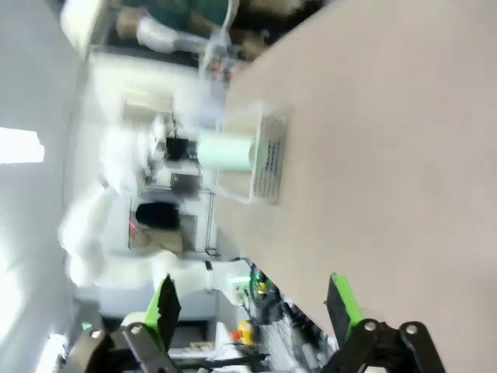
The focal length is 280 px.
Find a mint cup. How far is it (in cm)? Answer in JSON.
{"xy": [225, 151], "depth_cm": 61.4}
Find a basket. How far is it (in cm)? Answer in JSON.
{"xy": [265, 160], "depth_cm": 59.0}
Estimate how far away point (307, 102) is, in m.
0.53
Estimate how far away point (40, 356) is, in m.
2.32
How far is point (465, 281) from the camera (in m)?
0.21
